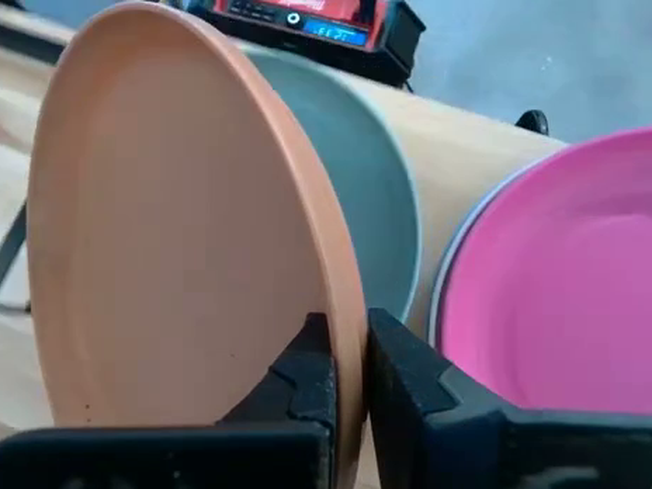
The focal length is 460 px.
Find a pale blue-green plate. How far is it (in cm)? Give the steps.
Location: (387, 211)
Edge pixels: (302, 57), (414, 290)
Size in the image = √((414 − 302)² + (290 − 57)²) = 259 px
True size ≈ 12.4 cm
Distance = focal length × true size ÷ size in the image = 460 × 12.4 ÷ 259 = 22.0 cm
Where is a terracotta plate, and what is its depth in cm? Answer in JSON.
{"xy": [183, 224], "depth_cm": 15.7}
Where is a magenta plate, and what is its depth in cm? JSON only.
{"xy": [611, 267], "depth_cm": 21.6}
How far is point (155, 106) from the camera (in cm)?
15.6
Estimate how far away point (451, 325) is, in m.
0.21
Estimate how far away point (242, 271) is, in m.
0.14
